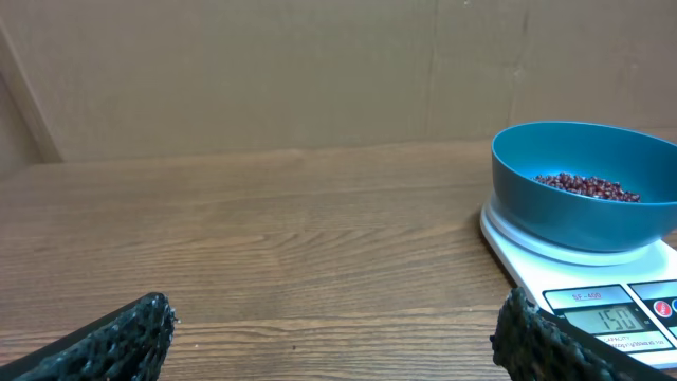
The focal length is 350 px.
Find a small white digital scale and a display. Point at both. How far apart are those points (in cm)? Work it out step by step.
Small white digital scale: at (609, 291), depth ~ 28.0 cm
Display: at (609, 319), depth ~ 26.2 cm
Gap in the image plane ~ 2.1 cm
Depth gap = 28.0 - 26.2 = 1.8 cm
Total distance = sqrt(gap in the image plane**2 + depth gap**2) = sqrt(2.1**2 + 1.8**2) = 2.8 cm
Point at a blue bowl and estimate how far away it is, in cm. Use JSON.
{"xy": [615, 153], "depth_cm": 35.7}
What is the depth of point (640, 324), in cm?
25.7
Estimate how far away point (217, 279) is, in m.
0.343
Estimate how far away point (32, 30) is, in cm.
51.5
